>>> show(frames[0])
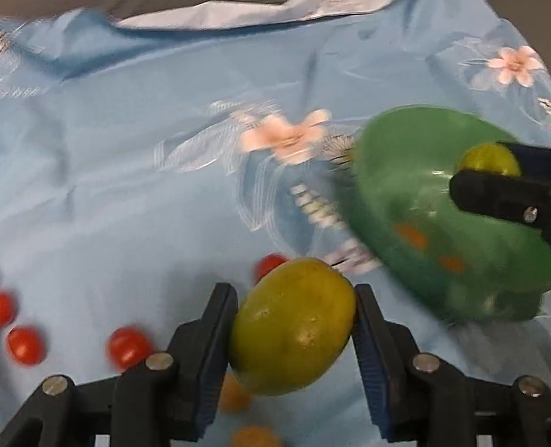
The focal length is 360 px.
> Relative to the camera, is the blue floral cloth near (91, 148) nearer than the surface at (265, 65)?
yep
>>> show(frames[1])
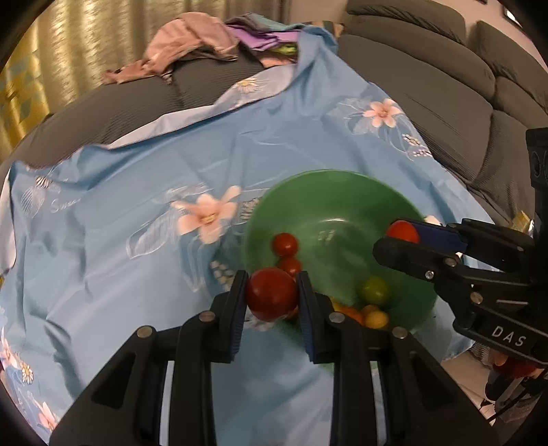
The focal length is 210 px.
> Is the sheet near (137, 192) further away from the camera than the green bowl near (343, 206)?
yep
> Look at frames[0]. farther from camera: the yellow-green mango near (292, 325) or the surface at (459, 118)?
the surface at (459, 118)
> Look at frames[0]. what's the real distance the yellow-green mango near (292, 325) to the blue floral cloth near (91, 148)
313 mm
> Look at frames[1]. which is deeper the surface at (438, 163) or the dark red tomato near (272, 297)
the surface at (438, 163)
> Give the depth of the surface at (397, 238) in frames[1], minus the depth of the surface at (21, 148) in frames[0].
-180 mm
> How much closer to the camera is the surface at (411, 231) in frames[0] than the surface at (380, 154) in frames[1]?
148 mm
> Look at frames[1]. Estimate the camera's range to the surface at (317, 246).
261 mm
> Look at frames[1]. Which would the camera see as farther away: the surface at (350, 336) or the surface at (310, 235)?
the surface at (310, 235)
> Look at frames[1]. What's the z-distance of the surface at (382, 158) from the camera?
433 mm
